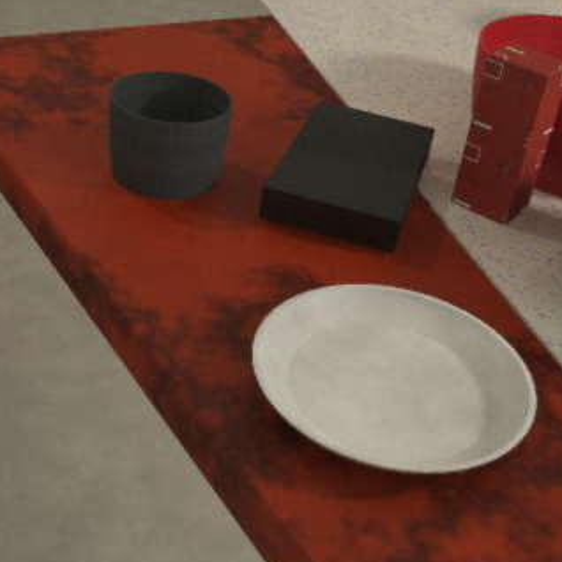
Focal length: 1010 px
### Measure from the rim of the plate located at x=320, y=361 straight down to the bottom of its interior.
around 12 millimetres

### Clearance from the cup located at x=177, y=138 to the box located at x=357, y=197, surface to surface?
around 33 millimetres

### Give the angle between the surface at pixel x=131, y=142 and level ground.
around 87 degrees

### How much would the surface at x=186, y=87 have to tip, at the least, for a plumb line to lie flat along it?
around 1 degree

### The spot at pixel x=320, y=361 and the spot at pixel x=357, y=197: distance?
around 130 millimetres

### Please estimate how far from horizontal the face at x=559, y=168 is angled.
around 77 degrees

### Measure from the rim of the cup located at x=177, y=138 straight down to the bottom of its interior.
around 47 millimetres

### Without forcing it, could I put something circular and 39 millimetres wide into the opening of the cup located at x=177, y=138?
yep

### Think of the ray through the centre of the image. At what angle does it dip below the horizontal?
around 34 degrees

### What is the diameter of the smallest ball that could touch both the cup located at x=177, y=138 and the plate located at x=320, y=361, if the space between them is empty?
around 120 millimetres

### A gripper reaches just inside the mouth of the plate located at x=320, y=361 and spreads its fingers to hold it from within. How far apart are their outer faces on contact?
around 125 millimetres

